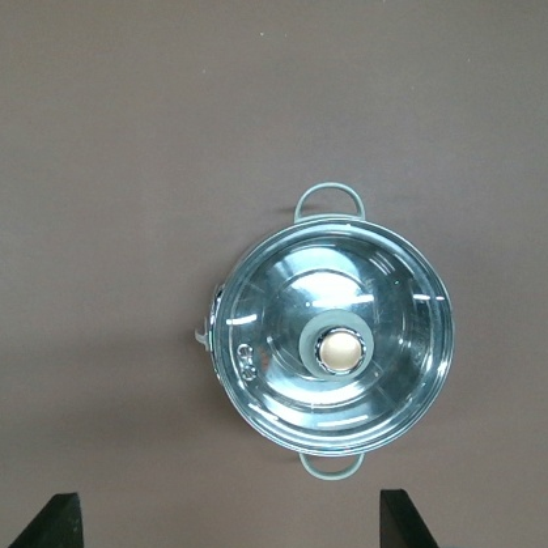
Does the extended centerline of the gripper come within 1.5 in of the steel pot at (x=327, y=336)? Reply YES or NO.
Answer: NO
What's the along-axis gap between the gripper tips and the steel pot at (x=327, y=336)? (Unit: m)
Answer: 0.298 m
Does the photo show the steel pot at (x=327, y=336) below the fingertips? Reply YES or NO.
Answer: NO
